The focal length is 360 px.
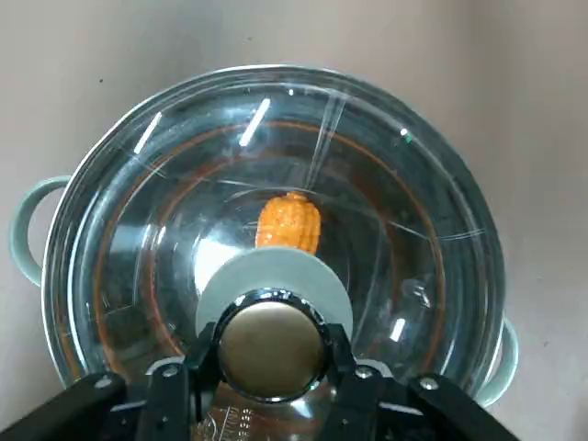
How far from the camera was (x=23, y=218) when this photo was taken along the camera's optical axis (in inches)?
8.06

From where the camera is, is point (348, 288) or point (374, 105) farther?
point (348, 288)

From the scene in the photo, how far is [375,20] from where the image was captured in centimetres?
33.4

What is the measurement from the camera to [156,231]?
20.9 centimetres

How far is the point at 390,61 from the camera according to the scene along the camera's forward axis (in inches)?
13.18

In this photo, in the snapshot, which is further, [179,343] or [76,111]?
[76,111]

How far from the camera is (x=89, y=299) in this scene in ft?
0.631

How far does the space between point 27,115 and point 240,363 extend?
328 mm

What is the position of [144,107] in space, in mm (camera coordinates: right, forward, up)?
(-74, 174, 58)

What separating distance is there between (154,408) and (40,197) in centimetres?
17.6

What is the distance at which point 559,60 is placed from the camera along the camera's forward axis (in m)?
0.343

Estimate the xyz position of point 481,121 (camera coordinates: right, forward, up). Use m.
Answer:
(0.179, 0.340, 0.100)

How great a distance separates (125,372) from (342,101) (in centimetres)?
19.0

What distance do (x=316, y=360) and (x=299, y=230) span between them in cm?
10.5

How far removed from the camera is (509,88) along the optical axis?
13.42 inches

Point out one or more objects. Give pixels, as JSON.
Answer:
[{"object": "lid", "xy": [386, 230]}]

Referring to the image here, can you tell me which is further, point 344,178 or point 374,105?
point 344,178

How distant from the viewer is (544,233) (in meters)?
0.345
